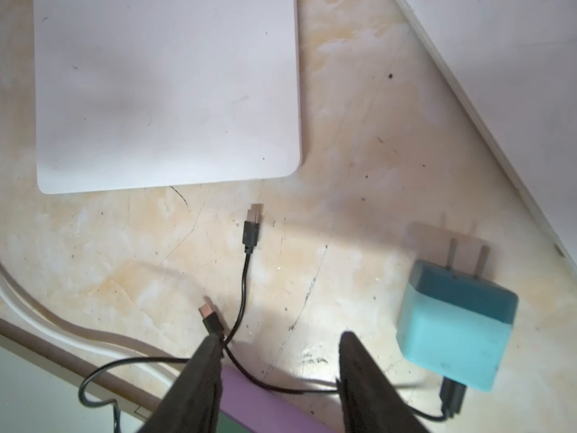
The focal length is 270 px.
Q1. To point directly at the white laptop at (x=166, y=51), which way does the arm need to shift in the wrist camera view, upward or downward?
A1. Up.

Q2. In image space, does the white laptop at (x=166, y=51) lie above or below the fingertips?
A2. Above.

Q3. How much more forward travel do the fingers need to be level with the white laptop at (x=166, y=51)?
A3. About 14.3 centimetres.

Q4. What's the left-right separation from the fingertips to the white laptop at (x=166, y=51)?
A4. Left by 7.7 centimetres.

